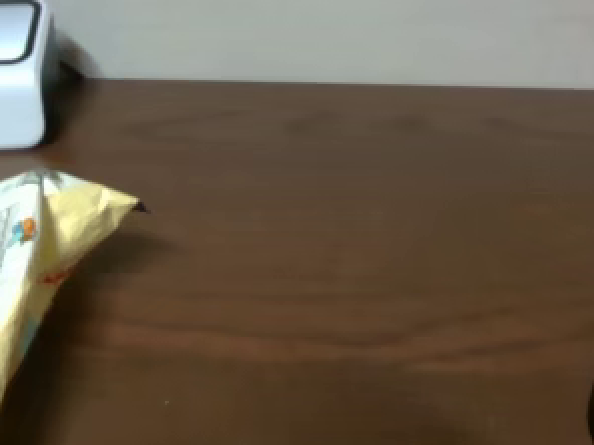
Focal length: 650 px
(1) How far do you reckon the spot at x=502, y=433 is from the spot at x=360, y=431 (cm)?
Solution: 6.0
(2) Does the spot at x=502, y=433 sit beyond the 10 cm mark from the camera?
Solution: yes
(3) What depth does the camera see the spot at x=113, y=171 at (cm)?
Solution: 46.1
(4) How far does the camera sit from the spot at x=360, y=431 (cm)?
Solution: 28.8
(5) Please report the distance between the lens and the spot at x=249, y=281. Give it in cm.
Solution: 36.7
(6) Estimate the distance that separates the spot at x=322, y=103 and the spot at x=249, y=281. Give it in cm.
Solution: 24.0
(7) Order the spot at x=291, y=253 and the spot at x=504, y=49 by distance to the camera: which is closest?
Solution: spot at x=291, y=253
(8) Say the depth of the spot at x=322, y=103. Give it in cm.
Solution: 55.9
